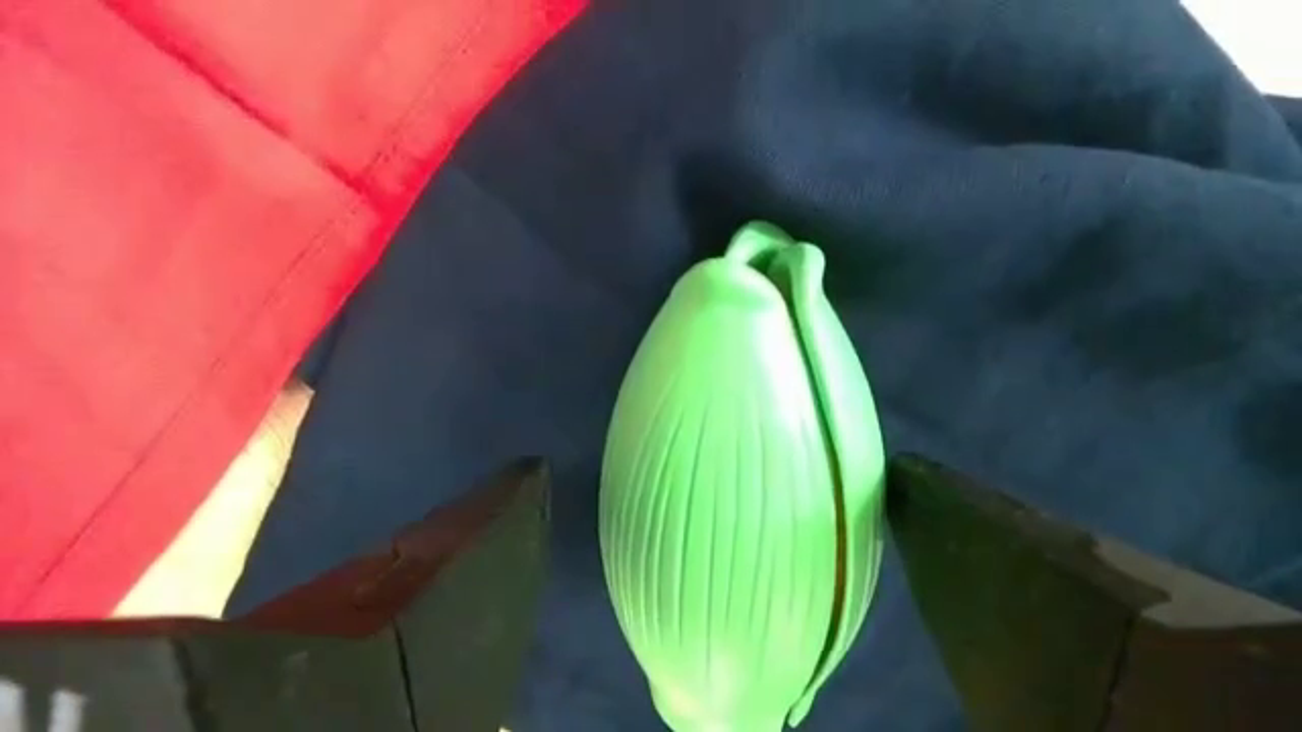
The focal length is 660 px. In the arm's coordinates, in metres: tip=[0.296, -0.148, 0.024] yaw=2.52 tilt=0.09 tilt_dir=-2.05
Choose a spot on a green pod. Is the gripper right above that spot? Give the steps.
Green pod: pixel (743, 511)
Spot straight below the gripper: (728, 478)
Offset right in the image ≈ 0.000 m
Offset up in the image ≈ 0.003 m
Image right, in the arm's axes = (cos(yaw), sin(yaw)) = (cos(2.52), sin(2.52)) = (-0.813, 0.582)
Image up, in the arm's axes = (-sin(yaw), cos(yaw)) = (-0.582, -0.813)
Move = offset right × image right + offset up × image up = 0.000 × (-0.813, 0.582) + 0.003 × (-0.582, -0.813) = (-0.002, -0.002) m
Goal = tip + move = (0.296, -0.148) + (-0.002, -0.002) = (0.294, -0.150) m
Length of the move = √((-0.002)² + (-0.002)²) = 0.003 m
Lined up (within 0.02 m)? 0.003 < 0.02, so yes
